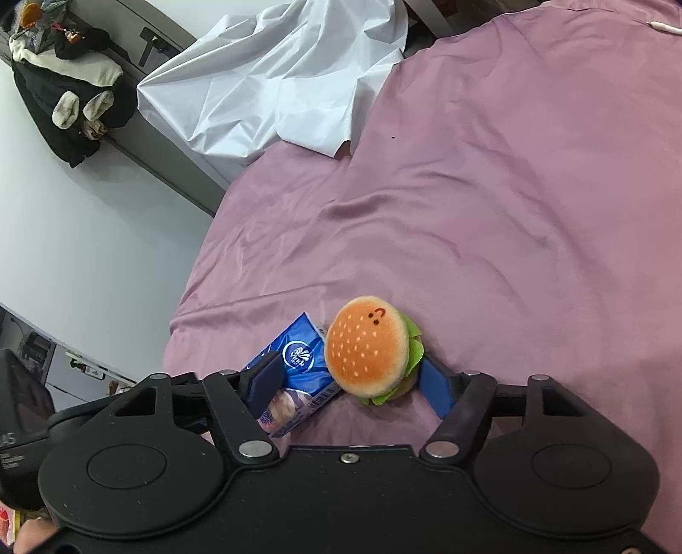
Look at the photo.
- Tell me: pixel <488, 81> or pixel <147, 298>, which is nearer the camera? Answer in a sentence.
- Pixel <488, 81> is nearer the lens.
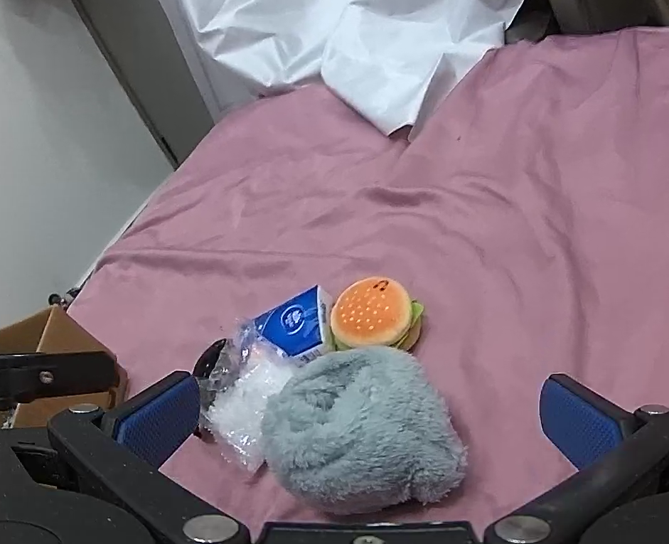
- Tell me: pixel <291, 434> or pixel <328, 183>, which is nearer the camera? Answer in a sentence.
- Pixel <291, 434> is nearer the lens.
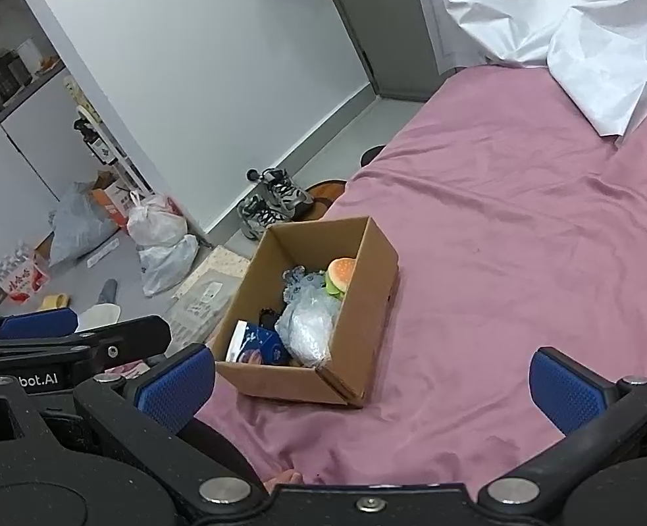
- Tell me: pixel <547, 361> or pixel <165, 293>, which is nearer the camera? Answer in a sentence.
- Pixel <547, 361> is nearer the lens.
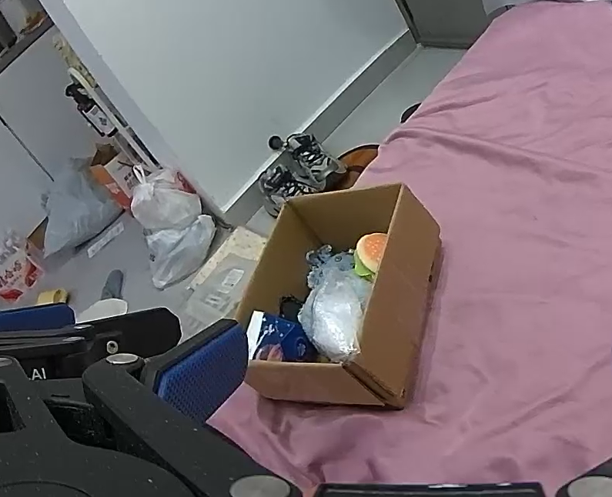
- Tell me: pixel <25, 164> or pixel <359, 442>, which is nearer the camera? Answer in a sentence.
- Pixel <359, 442> is nearer the lens.
